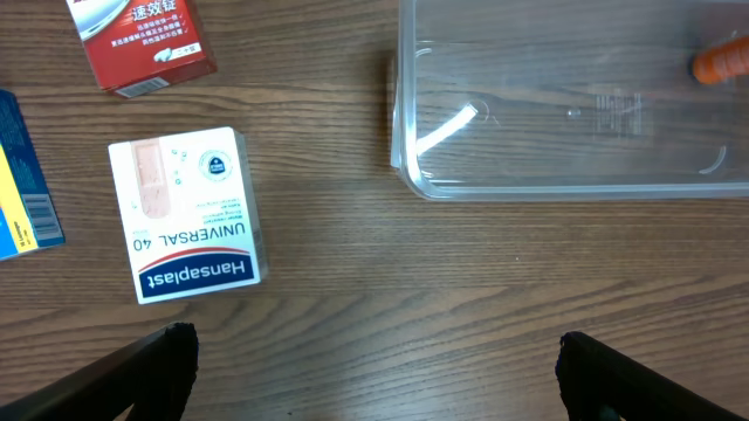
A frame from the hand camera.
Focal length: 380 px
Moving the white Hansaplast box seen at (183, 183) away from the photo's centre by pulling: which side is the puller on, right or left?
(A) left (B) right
A
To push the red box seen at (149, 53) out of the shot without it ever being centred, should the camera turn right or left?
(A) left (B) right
B
